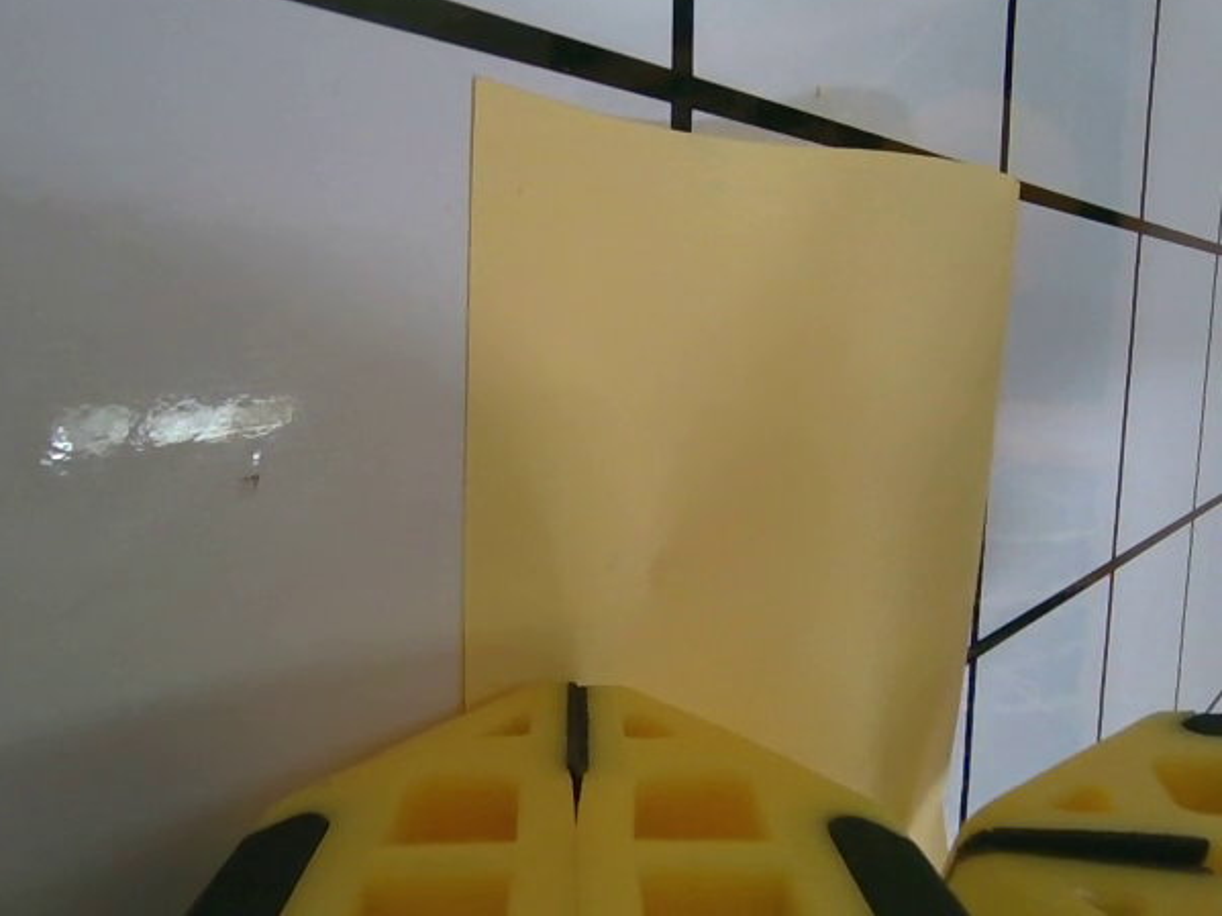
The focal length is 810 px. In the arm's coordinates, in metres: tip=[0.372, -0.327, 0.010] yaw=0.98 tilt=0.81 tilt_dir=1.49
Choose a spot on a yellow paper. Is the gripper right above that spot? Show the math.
Yellow paper: at (739, 343)
Where the gripper would land: (562, 717)
Offset right in the picture ≈ 0.030 m
Offset up in the picture ≈ 0.044 m
Picture right, in the arm's axes = (cos(yaw), sin(yaw)) = (cos(0.98), sin(0.98)) = (0.557, 0.830)
Picture up, in the arm's axes = (-sin(yaw), cos(yaw)) = (-0.830, 0.557)
Move = offset right × picture right + offset up × picture up = 0.030 × (0.557, 0.830) + 0.044 × (-0.830, 0.557) = (-0.020, 0.049) m
Goal = tip + move = (0.372, -0.327) + (-0.020, 0.049) = (0.352, -0.278) m
Length of the move = √((-0.020)² + 0.049²) = 0.053 m
Lined up (within 0.02 m)? 0.053 ≥ 0.02, so no
